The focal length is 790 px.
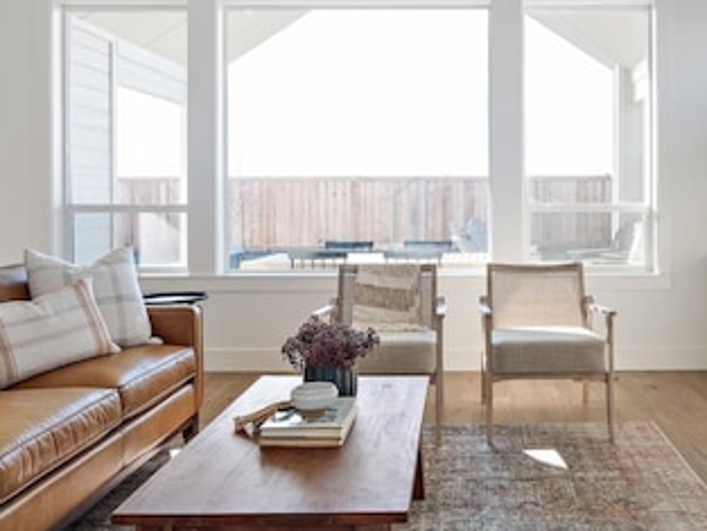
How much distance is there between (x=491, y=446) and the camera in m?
3.52

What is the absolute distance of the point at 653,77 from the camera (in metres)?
4.82

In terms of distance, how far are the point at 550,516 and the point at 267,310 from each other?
2.83 metres

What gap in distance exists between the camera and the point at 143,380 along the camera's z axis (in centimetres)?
321

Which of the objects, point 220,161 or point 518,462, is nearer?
point 518,462

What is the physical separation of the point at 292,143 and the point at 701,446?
10.4 ft

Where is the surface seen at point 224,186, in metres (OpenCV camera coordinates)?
(-0.82, -0.53, 5.35)

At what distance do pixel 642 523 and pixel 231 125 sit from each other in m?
3.72

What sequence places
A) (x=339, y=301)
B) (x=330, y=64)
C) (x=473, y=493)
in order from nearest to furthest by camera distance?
(x=473, y=493), (x=339, y=301), (x=330, y=64)

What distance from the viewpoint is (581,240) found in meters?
5.01

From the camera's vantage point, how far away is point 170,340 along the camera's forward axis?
148 inches

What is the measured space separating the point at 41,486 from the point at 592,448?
216 centimetres

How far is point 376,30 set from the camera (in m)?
5.17

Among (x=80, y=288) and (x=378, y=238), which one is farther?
(x=378, y=238)

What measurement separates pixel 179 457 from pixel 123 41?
12.9ft

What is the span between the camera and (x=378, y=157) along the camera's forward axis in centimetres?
523

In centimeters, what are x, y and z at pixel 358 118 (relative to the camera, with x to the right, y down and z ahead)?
(4, -98, 524)

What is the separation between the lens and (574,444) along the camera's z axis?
3.51 meters

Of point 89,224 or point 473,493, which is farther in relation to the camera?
point 89,224

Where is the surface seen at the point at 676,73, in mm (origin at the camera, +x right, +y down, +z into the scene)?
(2060, -1227, 4737)

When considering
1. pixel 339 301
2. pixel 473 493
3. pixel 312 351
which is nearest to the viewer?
pixel 312 351

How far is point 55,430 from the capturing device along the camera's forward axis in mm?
2599

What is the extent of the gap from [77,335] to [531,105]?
306 centimetres
